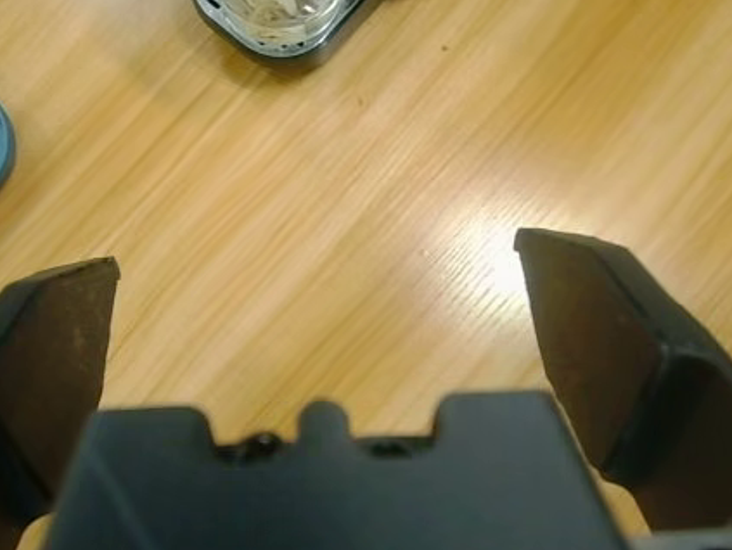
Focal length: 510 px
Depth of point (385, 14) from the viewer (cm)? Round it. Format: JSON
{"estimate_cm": 30}
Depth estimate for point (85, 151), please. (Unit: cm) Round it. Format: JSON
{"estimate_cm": 27}
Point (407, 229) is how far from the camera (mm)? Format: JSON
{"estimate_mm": 278}
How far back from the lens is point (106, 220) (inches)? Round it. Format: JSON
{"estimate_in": 10}
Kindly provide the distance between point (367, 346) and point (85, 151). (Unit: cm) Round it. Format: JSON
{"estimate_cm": 18}
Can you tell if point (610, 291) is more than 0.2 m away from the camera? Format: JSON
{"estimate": false}
